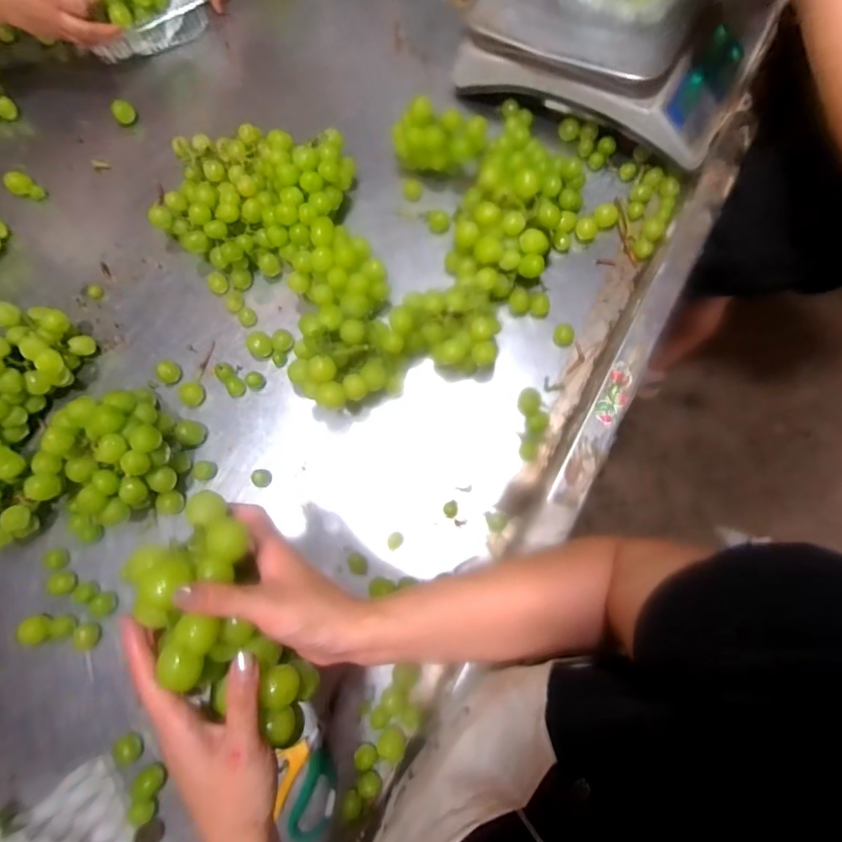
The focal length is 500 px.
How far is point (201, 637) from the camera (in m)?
0.293
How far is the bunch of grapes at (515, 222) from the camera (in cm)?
58.3
